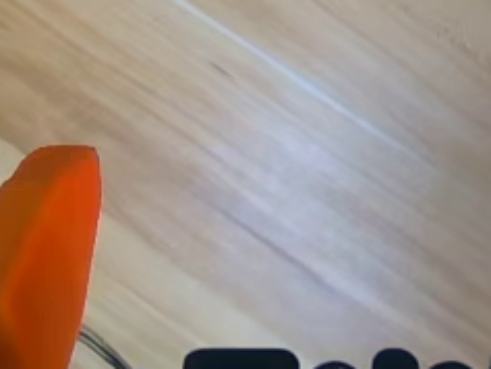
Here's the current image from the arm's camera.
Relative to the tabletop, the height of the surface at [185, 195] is 0.0 cm.
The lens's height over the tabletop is 31.6 cm.
